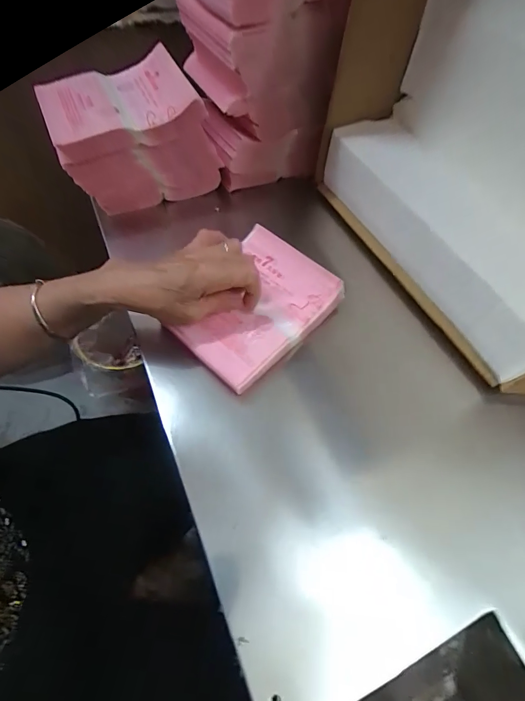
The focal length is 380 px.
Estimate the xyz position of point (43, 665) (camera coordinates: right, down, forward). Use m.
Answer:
(-0.234, 0.336, 0.402)

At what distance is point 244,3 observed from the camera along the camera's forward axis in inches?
13.69

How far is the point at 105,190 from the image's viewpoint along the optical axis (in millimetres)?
437

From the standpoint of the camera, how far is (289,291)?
0.414 m

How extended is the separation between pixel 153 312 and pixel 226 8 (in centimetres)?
28.4

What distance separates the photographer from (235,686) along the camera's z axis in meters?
0.417

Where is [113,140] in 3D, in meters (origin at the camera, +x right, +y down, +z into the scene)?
(-0.155, -0.218, 0.391)

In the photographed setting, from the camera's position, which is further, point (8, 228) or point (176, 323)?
point (8, 228)

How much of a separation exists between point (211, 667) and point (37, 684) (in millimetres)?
181

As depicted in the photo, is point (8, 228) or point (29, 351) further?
point (29, 351)

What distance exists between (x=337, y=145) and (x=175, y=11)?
33.6 centimetres

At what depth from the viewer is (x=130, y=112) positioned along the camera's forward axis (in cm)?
41.0

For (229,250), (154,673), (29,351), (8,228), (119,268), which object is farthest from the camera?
(29,351)

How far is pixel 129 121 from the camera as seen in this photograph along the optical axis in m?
0.399

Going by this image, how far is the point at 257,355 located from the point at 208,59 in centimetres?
34.2

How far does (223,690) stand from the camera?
0.413m

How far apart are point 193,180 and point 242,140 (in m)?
0.078

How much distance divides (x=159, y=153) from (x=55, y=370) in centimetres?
87.9

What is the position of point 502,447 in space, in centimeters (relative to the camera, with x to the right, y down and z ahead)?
(31.3, 12.7, 49.0)

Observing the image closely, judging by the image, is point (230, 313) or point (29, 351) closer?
point (230, 313)

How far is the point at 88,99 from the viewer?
404mm

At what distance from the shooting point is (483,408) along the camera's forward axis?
1.595ft

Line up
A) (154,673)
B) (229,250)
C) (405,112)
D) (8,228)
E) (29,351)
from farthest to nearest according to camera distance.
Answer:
(29,351) → (8,228) → (405,112) → (154,673) → (229,250)
